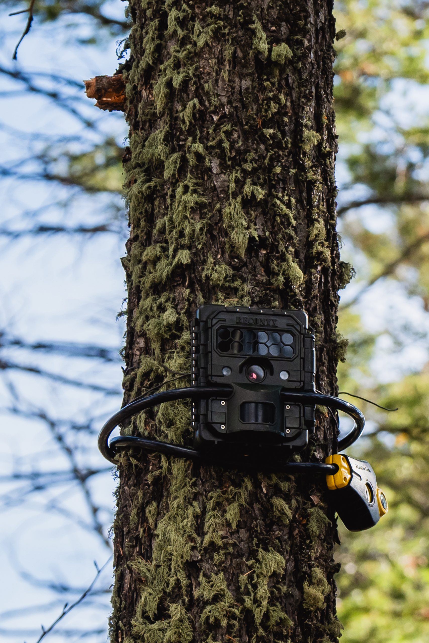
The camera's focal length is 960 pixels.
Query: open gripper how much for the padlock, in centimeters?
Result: Looks like 4.9 centimetres.
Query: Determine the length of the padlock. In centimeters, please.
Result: 7.8 centimetres end to end.
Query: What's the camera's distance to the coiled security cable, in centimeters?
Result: Looks like 89.5 centimetres.
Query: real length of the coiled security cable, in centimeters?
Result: Probably 24.6 centimetres.
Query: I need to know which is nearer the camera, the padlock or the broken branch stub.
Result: It's the padlock.
